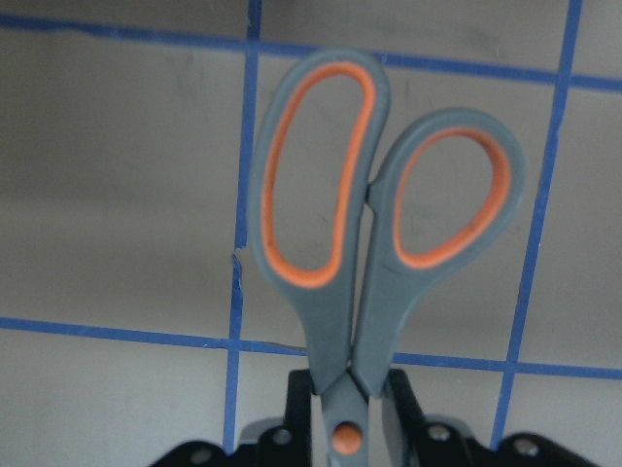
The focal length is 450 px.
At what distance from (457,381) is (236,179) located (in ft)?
0.833

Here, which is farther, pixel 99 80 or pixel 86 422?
pixel 86 422

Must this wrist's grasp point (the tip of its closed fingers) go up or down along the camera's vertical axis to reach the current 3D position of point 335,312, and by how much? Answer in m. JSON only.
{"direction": "up", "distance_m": 0.034}

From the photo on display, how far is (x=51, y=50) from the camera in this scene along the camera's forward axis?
1.106 ft

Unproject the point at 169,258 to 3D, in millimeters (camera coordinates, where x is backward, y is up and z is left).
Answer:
(-368, -19, 116)

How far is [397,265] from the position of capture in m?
0.135

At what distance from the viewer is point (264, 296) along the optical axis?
0.375m

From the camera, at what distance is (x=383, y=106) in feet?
0.438

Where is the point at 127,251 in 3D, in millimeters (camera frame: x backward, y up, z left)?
(-367, -13, 150)

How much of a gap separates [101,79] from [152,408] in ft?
0.902

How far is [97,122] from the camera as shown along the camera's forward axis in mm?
348

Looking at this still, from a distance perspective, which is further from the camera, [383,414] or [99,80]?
[99,80]

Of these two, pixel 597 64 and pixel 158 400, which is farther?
pixel 158 400

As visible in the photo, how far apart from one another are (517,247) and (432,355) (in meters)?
0.114

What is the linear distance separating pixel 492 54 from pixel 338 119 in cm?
12.4

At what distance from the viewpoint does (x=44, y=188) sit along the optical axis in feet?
1.171

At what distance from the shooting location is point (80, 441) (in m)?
0.400

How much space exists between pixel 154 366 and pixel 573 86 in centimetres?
40.7

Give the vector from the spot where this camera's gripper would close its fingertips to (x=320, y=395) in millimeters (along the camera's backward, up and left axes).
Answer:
(10, 4, 10)

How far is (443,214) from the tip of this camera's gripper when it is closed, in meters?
0.234

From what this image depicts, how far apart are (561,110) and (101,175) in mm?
361

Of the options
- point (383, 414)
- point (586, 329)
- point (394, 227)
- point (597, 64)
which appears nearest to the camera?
point (394, 227)

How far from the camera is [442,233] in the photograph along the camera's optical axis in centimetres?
36.5

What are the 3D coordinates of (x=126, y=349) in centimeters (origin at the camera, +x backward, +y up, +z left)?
(-38.3, -9.7, 15.8)

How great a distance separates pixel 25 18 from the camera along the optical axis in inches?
13.11

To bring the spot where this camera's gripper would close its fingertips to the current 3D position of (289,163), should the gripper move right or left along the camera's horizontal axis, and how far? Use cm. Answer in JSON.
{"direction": "left", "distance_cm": 3.0}

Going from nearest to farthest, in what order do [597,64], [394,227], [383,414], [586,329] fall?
[394,227]
[383,414]
[597,64]
[586,329]
